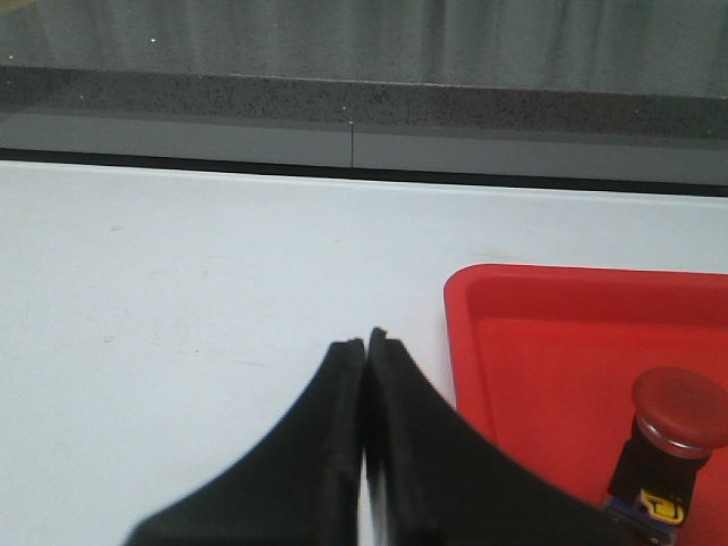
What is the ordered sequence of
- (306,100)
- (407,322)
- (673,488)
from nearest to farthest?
(673,488) < (407,322) < (306,100)

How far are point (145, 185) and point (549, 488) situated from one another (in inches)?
20.44

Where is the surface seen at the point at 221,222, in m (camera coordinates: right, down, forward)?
(-0.122, -0.022, 0.474)

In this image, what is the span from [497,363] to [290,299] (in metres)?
0.145

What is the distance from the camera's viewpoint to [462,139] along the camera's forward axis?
0.525m

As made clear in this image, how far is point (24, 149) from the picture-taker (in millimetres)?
568

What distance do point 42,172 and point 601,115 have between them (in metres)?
0.522

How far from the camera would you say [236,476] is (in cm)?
6.9

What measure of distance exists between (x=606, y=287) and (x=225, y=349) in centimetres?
24.7

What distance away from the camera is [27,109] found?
53.7cm

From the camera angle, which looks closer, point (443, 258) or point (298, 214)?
point (443, 258)

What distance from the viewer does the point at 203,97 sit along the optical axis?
513 millimetres

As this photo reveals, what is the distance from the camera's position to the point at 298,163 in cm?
55.6

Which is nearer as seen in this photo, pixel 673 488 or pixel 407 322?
pixel 673 488

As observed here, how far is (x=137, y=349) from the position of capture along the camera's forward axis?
1.131ft

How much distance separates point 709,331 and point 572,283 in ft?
0.310

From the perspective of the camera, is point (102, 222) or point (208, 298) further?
point (102, 222)

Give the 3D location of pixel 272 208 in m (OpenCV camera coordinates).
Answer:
(-0.083, -0.035, 0.497)

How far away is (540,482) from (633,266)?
1.347ft

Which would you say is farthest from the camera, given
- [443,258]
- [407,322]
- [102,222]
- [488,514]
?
[102,222]

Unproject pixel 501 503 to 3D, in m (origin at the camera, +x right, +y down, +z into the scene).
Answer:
(0.015, 0.029, 0.063)

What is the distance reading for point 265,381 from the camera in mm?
325

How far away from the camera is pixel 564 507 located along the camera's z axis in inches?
2.47
